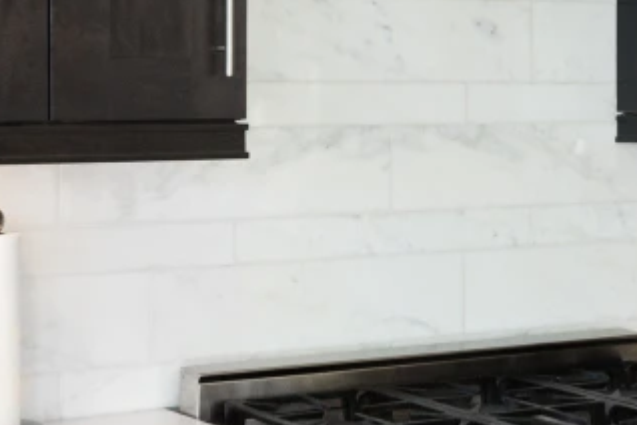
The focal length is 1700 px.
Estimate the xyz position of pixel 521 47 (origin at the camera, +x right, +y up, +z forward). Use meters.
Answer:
(0.41, 0.33, 3.37)

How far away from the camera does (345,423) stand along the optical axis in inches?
112

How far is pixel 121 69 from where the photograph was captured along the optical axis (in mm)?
2536

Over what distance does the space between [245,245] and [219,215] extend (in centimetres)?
8

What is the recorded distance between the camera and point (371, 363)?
123 inches

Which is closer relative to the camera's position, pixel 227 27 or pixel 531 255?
pixel 227 27

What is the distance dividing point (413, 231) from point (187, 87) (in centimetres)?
80

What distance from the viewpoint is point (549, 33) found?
3399mm

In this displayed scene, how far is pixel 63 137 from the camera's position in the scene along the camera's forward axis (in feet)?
8.22

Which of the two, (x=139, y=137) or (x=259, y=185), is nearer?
(x=139, y=137)

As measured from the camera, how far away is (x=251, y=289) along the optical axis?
3.09 meters

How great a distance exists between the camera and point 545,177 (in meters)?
3.42

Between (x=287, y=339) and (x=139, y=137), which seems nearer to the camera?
(x=139, y=137)

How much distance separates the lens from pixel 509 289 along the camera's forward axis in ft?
11.1

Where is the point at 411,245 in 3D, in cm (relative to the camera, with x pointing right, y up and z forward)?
(18, -6, 326)

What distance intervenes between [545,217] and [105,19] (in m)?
1.23

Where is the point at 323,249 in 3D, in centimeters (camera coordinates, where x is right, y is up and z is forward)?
(1, -7, 316)

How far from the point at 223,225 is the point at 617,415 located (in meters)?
0.77

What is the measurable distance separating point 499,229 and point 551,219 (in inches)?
5.1

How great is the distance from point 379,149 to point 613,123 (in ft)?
1.91

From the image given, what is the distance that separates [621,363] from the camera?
11.1 feet
